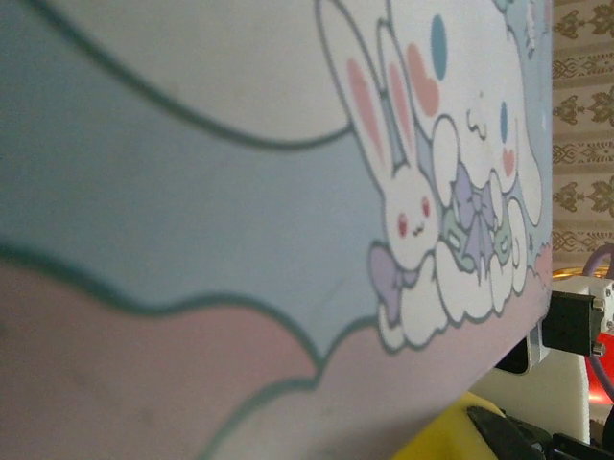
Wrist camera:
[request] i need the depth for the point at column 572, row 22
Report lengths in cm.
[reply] 60.3 centimetres
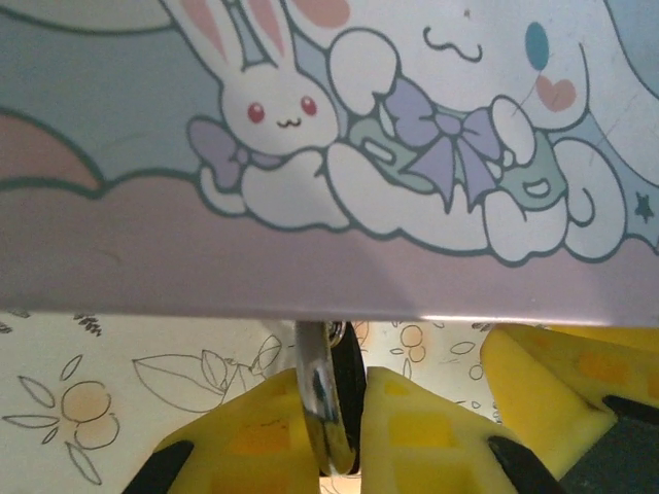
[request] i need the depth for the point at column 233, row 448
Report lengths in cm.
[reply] 6.4 centimetres
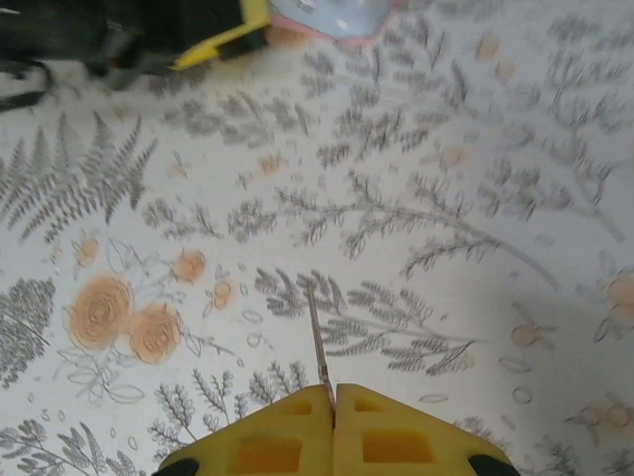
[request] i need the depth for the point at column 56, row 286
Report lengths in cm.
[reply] 25.7 centimetres
